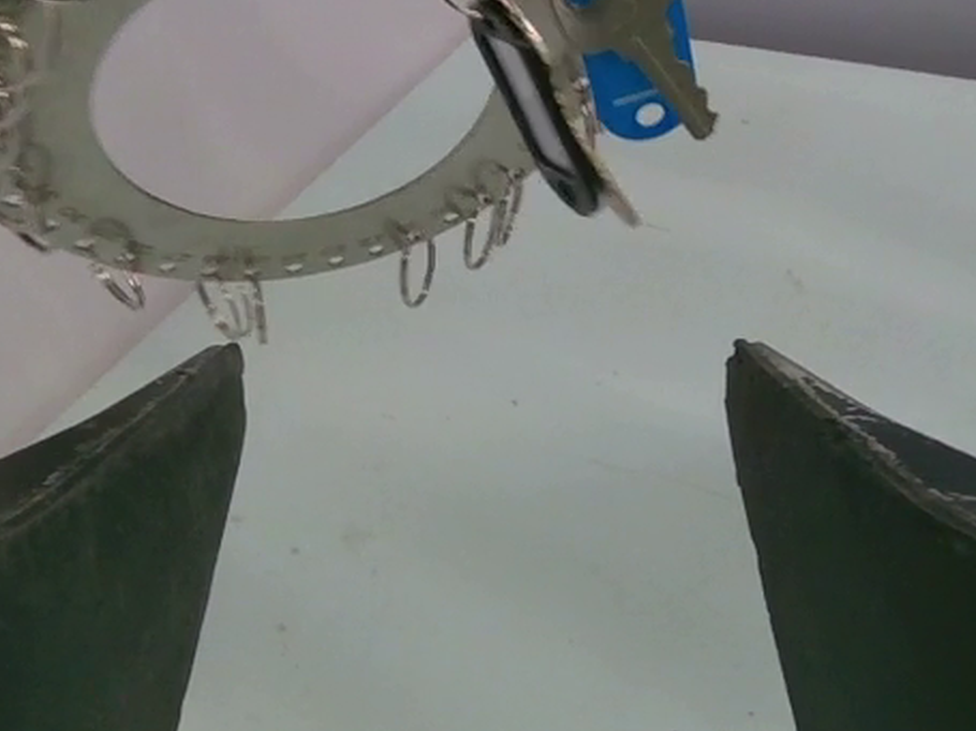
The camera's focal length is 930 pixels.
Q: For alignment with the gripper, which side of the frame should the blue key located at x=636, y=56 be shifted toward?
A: left
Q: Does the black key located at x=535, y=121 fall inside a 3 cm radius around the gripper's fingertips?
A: no
